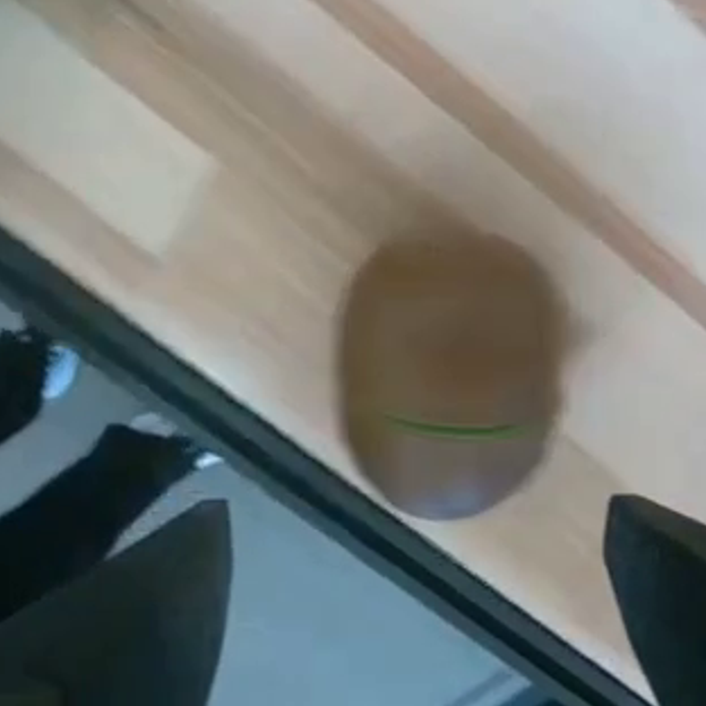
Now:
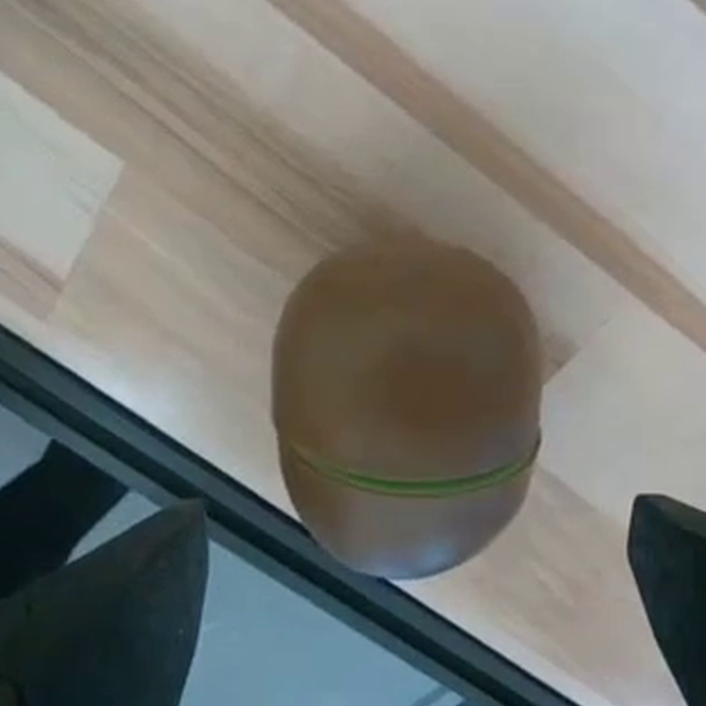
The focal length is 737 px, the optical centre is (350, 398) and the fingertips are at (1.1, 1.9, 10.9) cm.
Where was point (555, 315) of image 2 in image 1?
[583, 300]
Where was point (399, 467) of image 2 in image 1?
[438, 414]
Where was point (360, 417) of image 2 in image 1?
[409, 375]
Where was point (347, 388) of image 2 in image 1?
[398, 347]
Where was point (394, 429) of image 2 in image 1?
[436, 383]
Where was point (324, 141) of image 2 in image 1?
[386, 144]
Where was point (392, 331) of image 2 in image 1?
[440, 311]
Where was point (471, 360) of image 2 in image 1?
[504, 330]
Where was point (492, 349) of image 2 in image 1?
[522, 328]
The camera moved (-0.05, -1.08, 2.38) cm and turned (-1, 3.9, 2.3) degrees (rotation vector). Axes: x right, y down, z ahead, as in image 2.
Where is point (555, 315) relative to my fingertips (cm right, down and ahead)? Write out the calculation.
Match in image 1: (583, 300)
Lens distortion: small
With the camera's turn undone = (583, 300) rotated by (1, -3.9, -2.3) degrees = (525, 281)
Parallax in y = 281 − 315 = -34 px
Pixels from centre = 281 − 398 = -117 px
Depth = (focal length × move down − pixels from centre × move ahead) / parallax = (737 × (-1.08) − (-117) × 2.38) / (-34) = (-795.96 − (-278.46)) / (-34) = -517.5 / (-34) = 15.2 cm
Right of the camera = (x − centre x) × depth / focal length = (555 − 350) × 15.2 / 737 = 4.2 cm
Down from the camera = (y − centre y) × depth / focal length = (315 − 398) × 15.2 / 737 = -1.7 cm
From the fingertips = (right, down, depth) − fingertips = (4.2, -1.7, 15.2) − (1.1, 1.9, 10.9) = (3.1, -3.6, 4.3) cm
Is that point where the fingertips would close? no
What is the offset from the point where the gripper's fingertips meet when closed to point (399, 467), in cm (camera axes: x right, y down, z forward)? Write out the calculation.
Match in image 1: (438, 414)
Lens distortion: small
With the camera's turn undone = (438, 414) rotated by (1, -3.9, -2.3) degrees = (388, 399)
Parallax in y = 399 − 467 = -68 px
Pixels from centre = 399 − 398 = 1 px
Depth = (focal length × move down − pixels from centre × move ahead) / parallax = (737 × (-1.08) − 1 × 2.38) / (-68) = (-795.96 − 2.38) / (-68) = -798.34 / (-68) = 11.7 cm
Right of the camera = (x − centre x) × depth / focal length = (399 − 350) × 11.7 / 737 = 0.8 cm
Down from the camera = (y − centre y) × depth / focal length = (467 − 398) × 11.7 / 737 = 1.1 cm
From the fingertips = (right, down, depth) − fingertips = (0.8, 1.1, 11.7) − (1.1, 1.9, 10.9) = (-0.3, -0.8, 0.8) cm
Is that point where the fingertips would close? maybe
